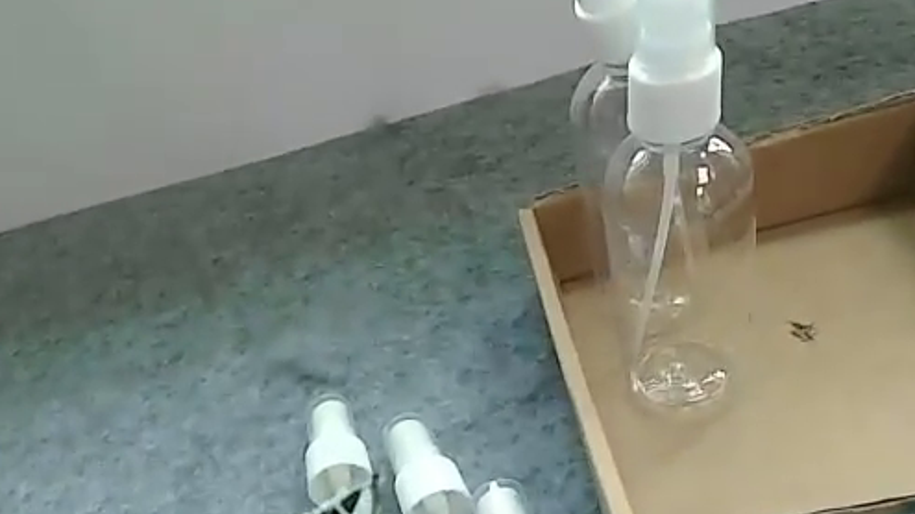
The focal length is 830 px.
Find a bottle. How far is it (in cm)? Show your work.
Location: (679, 193)
Endpoints: (605, 181), (753, 175)
Size in pixels = sqrt((753 - 605)^2 + (181 - 175)^2) = 148 px
True size ≈ 3.7 cm
Depth = focal length * true size / size in pixels = 830 * 3.7 / 148 = 20.8 cm
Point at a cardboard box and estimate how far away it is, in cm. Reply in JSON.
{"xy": [864, 416], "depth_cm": 25.4}
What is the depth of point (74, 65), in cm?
43.3
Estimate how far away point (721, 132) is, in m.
0.21
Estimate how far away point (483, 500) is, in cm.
25.5
